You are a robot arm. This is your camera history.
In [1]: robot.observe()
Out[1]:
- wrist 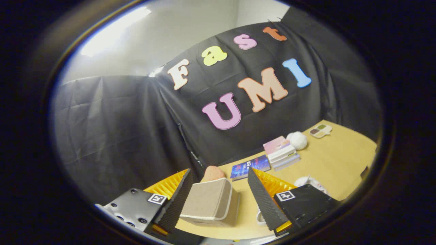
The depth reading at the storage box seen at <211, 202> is 12.9 inches.
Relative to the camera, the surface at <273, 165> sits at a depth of 21.1 inches.
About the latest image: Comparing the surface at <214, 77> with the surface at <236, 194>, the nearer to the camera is the surface at <236, 194>.
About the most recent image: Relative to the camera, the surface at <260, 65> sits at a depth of 31.0 inches.
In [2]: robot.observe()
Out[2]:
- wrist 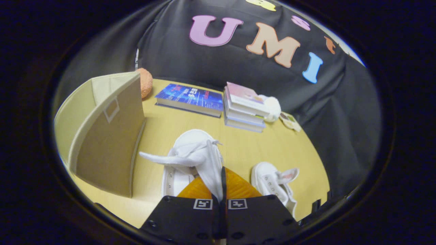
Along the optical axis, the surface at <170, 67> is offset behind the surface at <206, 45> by 3.7 inches.
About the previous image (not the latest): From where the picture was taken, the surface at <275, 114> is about 33.2 inches away.
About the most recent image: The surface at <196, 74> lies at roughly 25.2 inches from the camera.
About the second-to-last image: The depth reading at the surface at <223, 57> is 33.6 inches.
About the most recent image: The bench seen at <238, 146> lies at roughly 13.2 inches from the camera.
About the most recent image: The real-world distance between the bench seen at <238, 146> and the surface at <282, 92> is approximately 25.4 inches.
